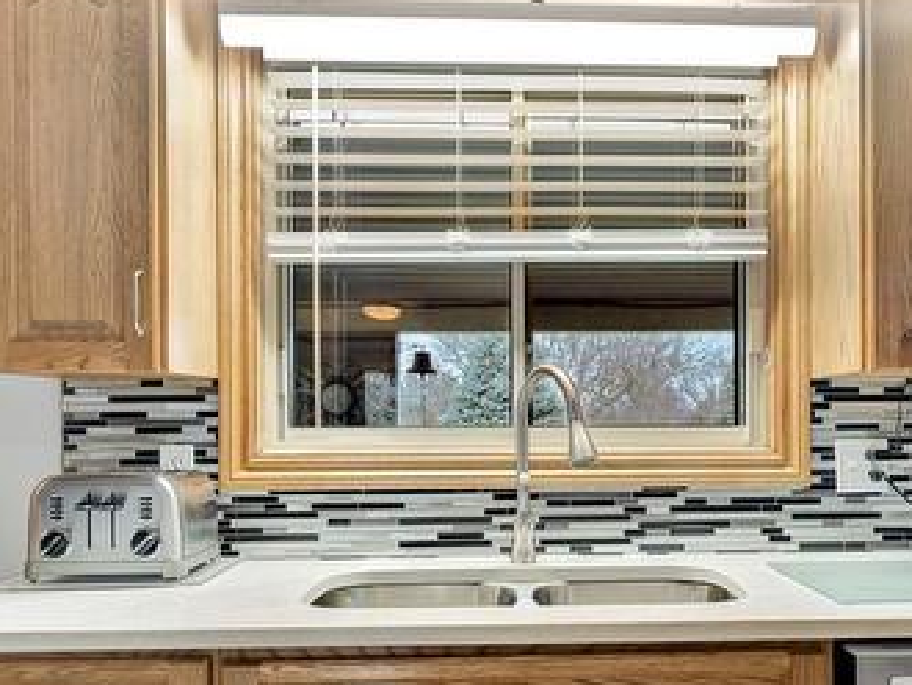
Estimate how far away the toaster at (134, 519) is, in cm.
174.8
